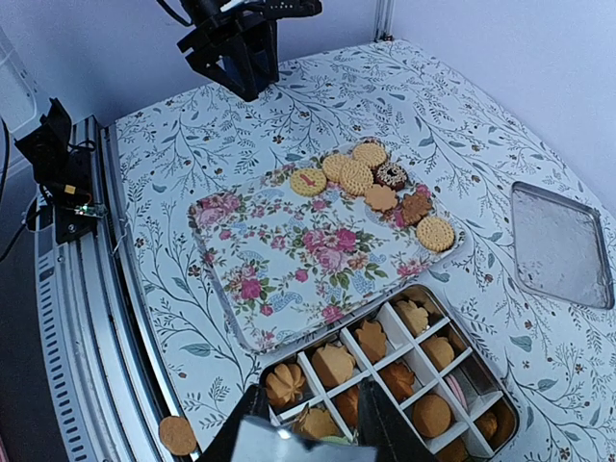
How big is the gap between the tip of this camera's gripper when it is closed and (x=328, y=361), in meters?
0.204

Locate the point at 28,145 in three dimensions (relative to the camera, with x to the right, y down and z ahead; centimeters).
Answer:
(-36.2, -10.7, 30.5)

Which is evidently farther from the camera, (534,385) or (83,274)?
(83,274)

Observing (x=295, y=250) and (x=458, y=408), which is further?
(x=295, y=250)

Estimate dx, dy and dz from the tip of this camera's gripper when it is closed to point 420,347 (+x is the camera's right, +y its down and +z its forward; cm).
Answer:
(9.6, 5.2, 17.1)

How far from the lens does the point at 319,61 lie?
63.1cm

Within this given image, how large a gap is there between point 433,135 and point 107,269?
1.716 feet

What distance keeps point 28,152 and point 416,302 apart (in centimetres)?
50.9

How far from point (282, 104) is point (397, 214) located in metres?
0.286

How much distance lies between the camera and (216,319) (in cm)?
33.2

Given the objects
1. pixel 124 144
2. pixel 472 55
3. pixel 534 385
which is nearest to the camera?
pixel 534 385

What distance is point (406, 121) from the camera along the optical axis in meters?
0.516

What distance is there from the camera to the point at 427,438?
0.780ft

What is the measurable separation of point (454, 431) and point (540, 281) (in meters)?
0.238

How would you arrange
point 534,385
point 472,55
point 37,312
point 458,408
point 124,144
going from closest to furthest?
point 458,408 < point 534,385 < point 37,312 < point 124,144 < point 472,55

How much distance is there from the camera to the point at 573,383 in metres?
0.272

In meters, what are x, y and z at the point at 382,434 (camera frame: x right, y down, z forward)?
(0.017, 0.048, 0.066)

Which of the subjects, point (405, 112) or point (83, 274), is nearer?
point (83, 274)

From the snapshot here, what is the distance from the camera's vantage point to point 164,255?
0.374 m

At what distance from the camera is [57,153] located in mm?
338

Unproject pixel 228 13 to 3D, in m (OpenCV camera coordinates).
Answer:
(-0.078, -0.209, 0.265)

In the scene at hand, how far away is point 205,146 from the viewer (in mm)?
482

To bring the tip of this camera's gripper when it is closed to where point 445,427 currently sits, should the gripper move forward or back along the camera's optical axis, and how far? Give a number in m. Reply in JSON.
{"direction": "forward", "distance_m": 0.140}

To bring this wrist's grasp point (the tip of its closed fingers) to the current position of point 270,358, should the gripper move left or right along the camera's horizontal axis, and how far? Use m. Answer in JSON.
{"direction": "left", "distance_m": 0.039}

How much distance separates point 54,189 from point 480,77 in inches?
31.84

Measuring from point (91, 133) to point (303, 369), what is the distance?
0.573m

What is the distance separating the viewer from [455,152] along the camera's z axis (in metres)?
0.475
